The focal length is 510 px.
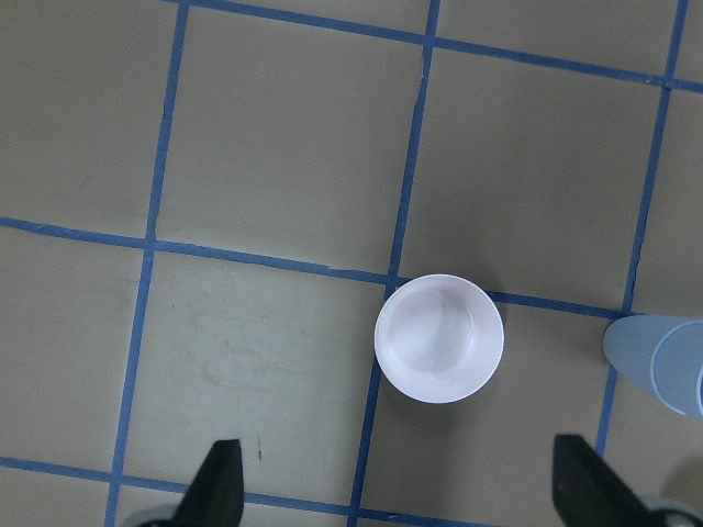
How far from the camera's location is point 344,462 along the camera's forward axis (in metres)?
0.514

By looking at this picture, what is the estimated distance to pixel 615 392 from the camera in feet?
1.706

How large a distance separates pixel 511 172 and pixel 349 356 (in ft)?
0.796

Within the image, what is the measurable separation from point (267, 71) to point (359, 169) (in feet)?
0.423

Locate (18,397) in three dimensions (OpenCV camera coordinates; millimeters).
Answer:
(-331, 130, 499)

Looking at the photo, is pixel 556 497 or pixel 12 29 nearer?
pixel 556 497

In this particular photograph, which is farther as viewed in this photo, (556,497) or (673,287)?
(673,287)

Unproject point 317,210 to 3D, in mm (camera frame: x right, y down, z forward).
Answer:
(-36, -54, 500)

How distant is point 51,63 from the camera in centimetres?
48.5

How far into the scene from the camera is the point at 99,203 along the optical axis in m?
0.493

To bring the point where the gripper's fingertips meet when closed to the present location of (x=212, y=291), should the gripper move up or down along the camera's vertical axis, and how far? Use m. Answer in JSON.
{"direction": "up", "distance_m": 0.032}

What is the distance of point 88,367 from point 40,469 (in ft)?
0.375

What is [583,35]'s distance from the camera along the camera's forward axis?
50.1cm

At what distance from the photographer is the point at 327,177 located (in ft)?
1.636

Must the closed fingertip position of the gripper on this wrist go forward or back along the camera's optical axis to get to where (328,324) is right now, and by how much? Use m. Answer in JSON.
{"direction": "forward", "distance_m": 0.346}

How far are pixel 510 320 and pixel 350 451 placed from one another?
0.683 ft

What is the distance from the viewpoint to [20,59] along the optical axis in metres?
0.483

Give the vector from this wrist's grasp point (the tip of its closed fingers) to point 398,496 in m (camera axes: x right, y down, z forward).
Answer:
(0.032, 0.177, 0.357)

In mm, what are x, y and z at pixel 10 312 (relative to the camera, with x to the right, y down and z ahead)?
(-335, 46, 495)

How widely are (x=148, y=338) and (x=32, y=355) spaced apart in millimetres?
114

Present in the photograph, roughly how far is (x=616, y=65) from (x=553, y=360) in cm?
30.1

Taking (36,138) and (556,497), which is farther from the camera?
(36,138)

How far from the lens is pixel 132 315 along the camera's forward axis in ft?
1.637

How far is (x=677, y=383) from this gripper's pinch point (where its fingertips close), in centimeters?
33.0

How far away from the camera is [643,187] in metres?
0.510
